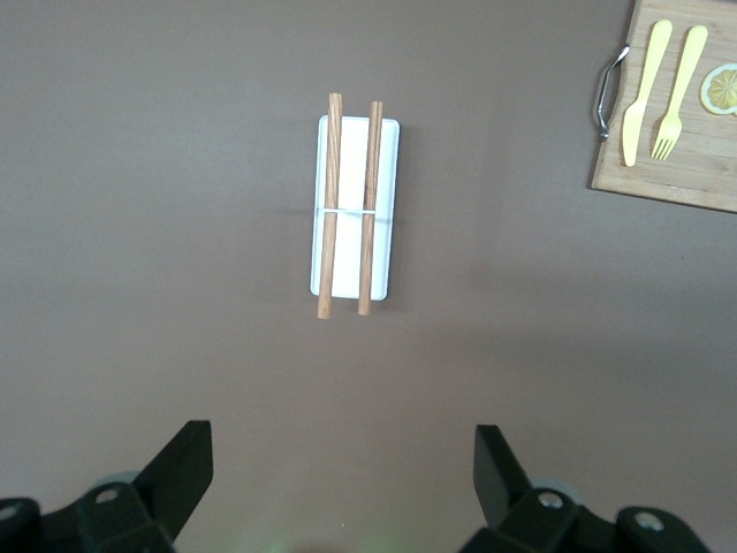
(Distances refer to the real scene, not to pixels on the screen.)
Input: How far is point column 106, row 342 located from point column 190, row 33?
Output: Somewhere around 44.8 cm.
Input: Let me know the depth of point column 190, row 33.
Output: I'd estimate 58.1 cm.
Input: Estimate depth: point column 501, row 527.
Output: About 9.7 cm.
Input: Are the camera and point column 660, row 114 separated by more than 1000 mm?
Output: No.
